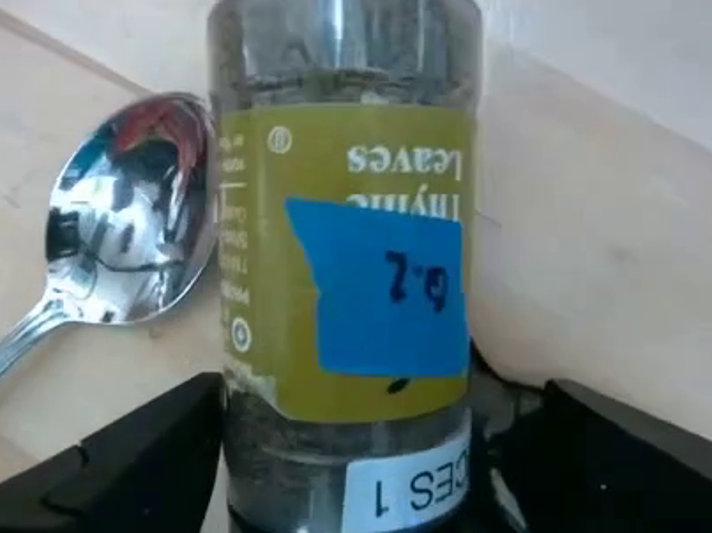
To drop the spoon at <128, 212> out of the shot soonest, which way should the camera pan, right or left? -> right
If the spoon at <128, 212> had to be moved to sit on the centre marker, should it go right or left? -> right
